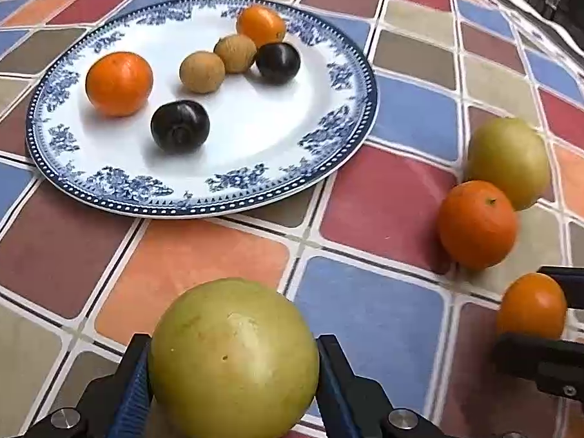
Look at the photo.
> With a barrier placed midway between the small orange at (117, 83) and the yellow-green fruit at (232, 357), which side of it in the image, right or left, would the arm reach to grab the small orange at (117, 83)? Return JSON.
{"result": "left"}
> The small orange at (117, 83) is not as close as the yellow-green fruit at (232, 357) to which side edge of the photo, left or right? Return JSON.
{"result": "right"}
